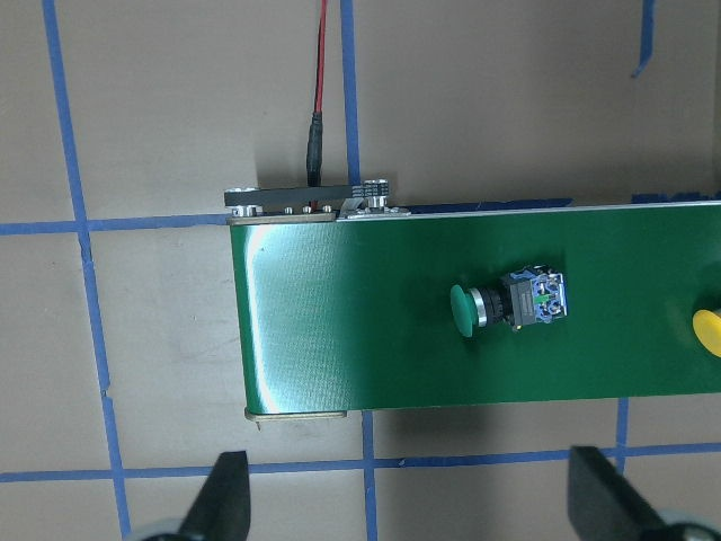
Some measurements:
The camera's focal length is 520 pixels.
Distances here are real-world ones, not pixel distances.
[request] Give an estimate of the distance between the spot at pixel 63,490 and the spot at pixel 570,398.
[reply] roughly 18.7 inches
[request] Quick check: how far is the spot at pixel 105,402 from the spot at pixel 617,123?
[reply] roughly 20.4 inches
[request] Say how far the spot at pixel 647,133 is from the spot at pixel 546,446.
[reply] roughly 11.6 inches
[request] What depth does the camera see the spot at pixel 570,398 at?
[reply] roughly 16.0 inches
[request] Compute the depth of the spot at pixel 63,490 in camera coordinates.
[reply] roughly 19.8 inches
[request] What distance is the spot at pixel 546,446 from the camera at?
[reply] roughly 19.5 inches
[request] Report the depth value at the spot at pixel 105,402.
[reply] roughly 19.1 inches
